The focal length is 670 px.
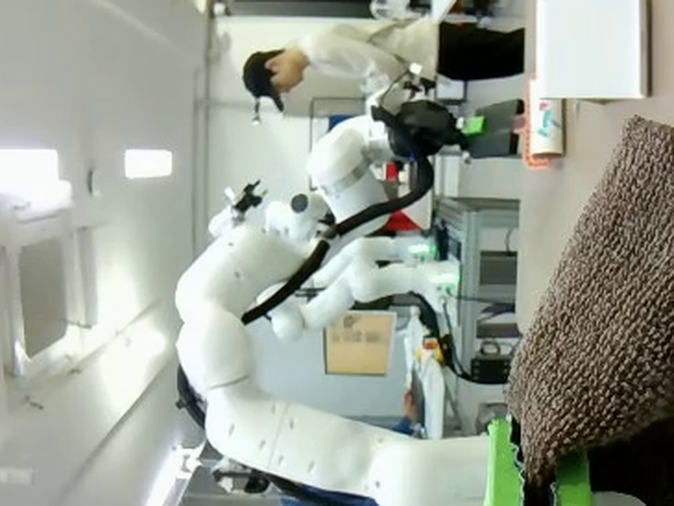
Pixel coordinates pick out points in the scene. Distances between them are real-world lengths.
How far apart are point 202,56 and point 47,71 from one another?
2.901m

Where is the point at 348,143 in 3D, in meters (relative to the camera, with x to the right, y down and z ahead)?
(0.016, -0.173, 1.054)

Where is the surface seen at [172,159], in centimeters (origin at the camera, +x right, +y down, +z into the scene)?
(-127.9, -71.9, 509.1)

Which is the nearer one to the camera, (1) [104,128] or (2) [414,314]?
(2) [414,314]

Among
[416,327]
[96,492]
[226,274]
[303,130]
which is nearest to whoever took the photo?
[226,274]

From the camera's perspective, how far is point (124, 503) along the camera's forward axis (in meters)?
3.873

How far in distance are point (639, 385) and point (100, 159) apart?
3.890 m

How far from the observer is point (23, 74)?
2.724m

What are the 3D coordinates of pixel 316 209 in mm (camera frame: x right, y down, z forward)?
(-33, -68, 1061)

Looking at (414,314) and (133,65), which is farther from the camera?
(133,65)

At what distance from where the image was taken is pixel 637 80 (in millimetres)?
580

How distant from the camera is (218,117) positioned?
19.181 ft

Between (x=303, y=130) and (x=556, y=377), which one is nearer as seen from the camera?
(x=556, y=377)

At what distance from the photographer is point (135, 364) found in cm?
424.9

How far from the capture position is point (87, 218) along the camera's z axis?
139.84 inches

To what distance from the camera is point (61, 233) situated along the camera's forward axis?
3206 millimetres

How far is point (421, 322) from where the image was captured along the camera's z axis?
280.1 centimetres

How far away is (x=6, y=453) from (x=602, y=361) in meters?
2.963

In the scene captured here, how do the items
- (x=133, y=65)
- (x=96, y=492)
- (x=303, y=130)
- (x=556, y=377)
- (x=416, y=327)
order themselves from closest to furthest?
(x=556, y=377)
(x=416, y=327)
(x=96, y=492)
(x=133, y=65)
(x=303, y=130)

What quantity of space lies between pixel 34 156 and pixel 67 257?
60.6 centimetres

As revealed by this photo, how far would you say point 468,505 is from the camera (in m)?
0.829

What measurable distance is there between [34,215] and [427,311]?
1.820m

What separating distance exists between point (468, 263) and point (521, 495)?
7.251 feet
